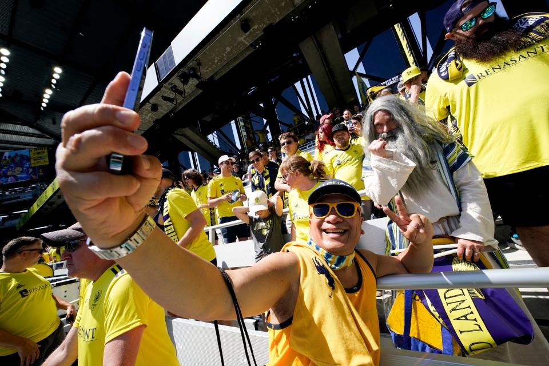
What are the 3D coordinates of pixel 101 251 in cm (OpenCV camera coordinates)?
(-50, 20, 69)

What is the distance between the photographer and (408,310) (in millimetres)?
1407

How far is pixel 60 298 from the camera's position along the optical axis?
4.45 m

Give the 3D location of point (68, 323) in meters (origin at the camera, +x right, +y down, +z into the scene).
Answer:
(-3.44, 2.36, 3.99)

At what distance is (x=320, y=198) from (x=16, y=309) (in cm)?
448

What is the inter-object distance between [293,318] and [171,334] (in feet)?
6.55

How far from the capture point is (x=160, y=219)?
119 inches

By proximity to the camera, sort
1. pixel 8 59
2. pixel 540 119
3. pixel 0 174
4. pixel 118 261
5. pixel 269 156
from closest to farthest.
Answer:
pixel 118 261, pixel 540 119, pixel 269 156, pixel 8 59, pixel 0 174

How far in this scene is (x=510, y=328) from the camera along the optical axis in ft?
3.75

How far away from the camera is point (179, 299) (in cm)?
81

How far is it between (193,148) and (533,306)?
16907 mm

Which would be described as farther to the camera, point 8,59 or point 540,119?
point 8,59

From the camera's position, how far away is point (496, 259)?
4.90ft

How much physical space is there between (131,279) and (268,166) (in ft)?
11.1

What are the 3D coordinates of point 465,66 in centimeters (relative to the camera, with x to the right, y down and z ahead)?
(143, -88, 178)

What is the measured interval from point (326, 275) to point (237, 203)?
13.8ft

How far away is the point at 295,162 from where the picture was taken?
2.91m

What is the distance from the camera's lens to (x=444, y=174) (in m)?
1.55

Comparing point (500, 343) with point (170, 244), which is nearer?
point (170, 244)

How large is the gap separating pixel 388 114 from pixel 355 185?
73.3 inches

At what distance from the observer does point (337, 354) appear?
37.0 inches

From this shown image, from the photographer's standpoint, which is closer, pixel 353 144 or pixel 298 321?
pixel 298 321

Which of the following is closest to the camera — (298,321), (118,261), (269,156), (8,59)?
(118,261)
